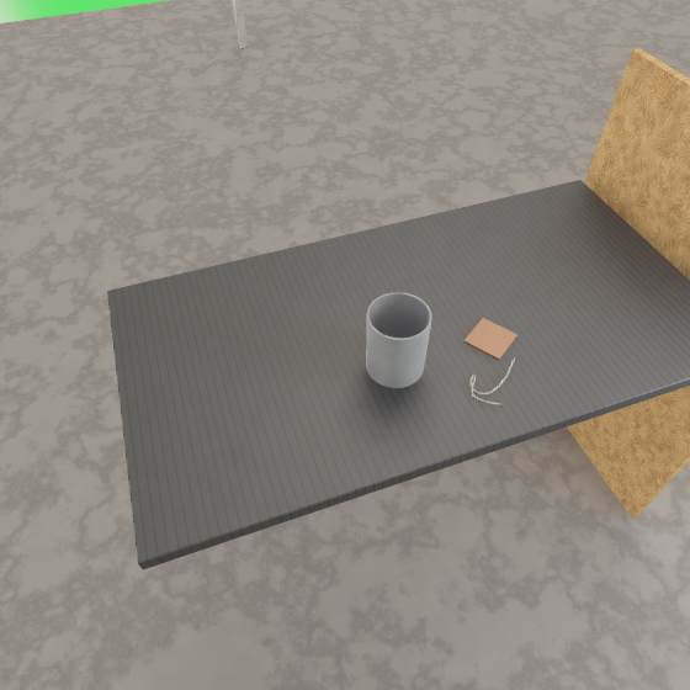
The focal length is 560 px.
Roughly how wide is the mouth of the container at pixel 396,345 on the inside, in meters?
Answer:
about 0.104 m
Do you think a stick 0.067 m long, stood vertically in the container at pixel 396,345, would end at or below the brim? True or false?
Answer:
true
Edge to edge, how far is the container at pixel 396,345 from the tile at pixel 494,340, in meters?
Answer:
about 0.093 m
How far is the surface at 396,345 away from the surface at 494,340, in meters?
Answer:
about 0.260 m
